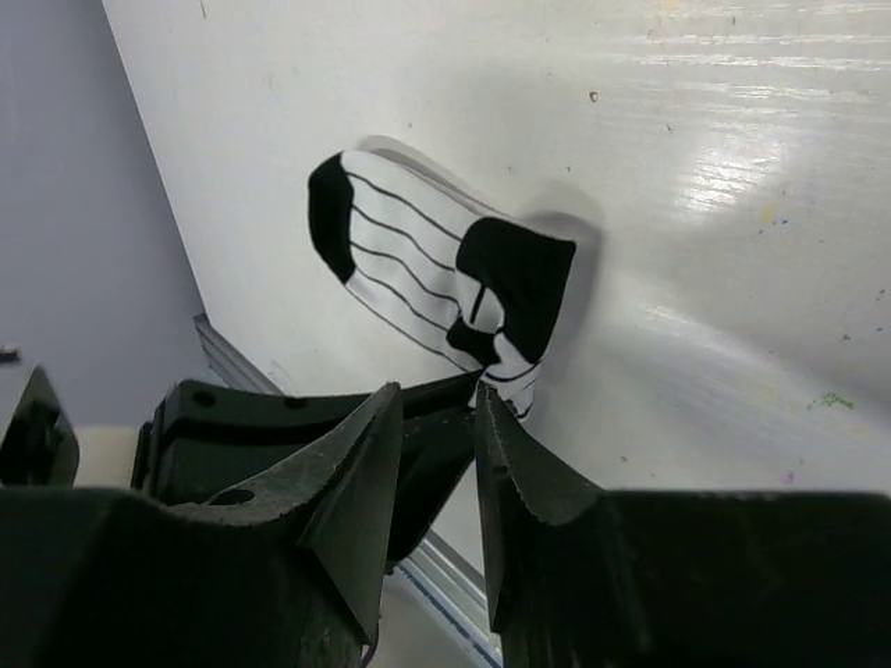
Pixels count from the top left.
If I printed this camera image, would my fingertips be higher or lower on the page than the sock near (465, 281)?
Lower.
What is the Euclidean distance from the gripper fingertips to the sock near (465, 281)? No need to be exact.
7 centimetres.
